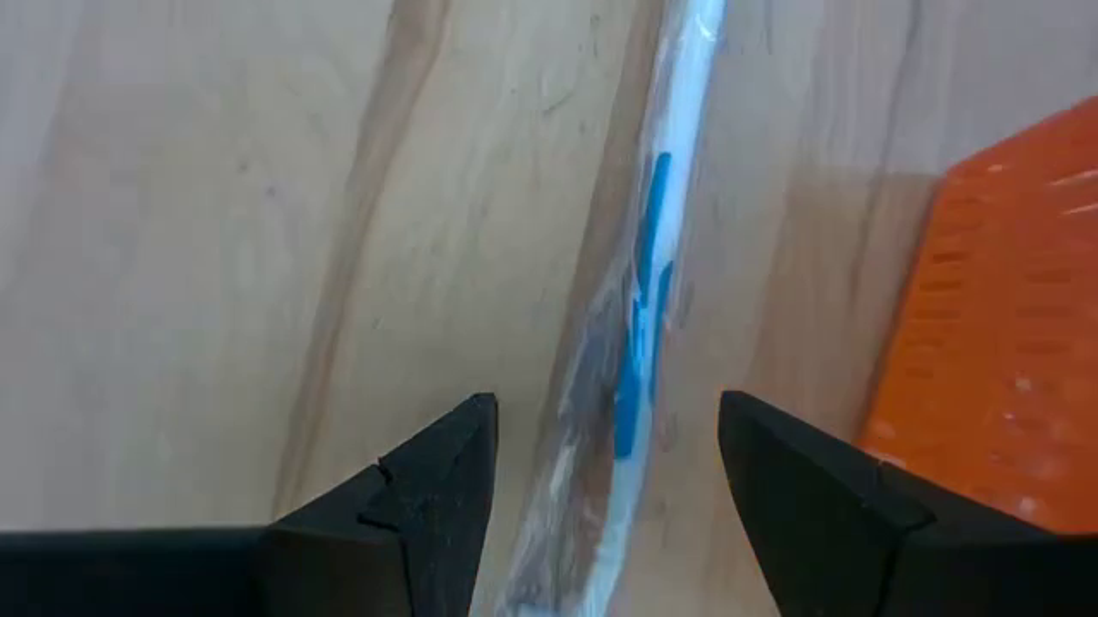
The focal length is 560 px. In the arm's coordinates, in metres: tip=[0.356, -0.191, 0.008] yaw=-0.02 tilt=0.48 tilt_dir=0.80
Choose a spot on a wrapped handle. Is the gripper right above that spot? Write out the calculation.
Wrapped handle: pixel (601, 515)
Spot straight below the gripper: (588, 404)
Error right in the image ≈ 0.002 m
Error up in the image ≈ -0.024 m
Image right, in the arm's axes = (cos(yaw), sin(yaw)) = (cos(-0.02), sin(-0.02)) = (1.000, -0.020)
Image up, in the arm's axes = (-sin(yaw), cos(yaw)) = (0.020, 1.000)
Move = error right × image right + error up × image up = 0.002 × (1.000, -0.020) + (-0.024) × (0.020, 1.000) = (0.002, -0.024) m
Target = tip + move = (0.356, -0.191) + (0.002, -0.024) = (0.358, -0.215) m
Distance to move = √(0.002² + (-0.024)²) = 0.024 m
Lined up (within 0.02 m)? 0.024 ≥ 0.02, so no
